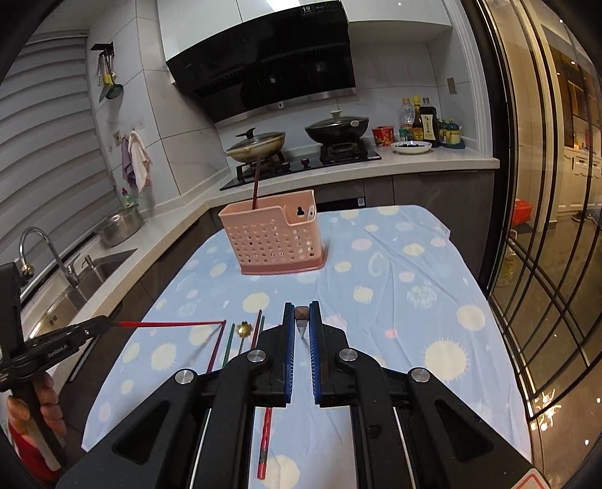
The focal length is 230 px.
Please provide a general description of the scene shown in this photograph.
A table covered with a light blue cloth stands in a kitchen, with a pink perforated basket and several slender sticks on it. Black gripper jaws extend from the lower edge, and another gripping device at the left holds a red stick. Behind the table are a counter with a sink, a stove with two covered pans, and a black range hood.
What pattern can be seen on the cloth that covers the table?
The cloth bears a scattered pattern of pale, rounded spots and flower-like shapes.
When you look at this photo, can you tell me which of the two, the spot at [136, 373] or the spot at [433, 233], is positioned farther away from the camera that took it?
the spot at [433, 233]
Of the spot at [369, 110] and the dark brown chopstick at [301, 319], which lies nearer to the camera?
the dark brown chopstick at [301, 319]
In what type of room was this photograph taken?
A kitchen
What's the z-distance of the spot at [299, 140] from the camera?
approximately 133.7 centimetres
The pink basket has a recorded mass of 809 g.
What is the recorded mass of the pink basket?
809 g
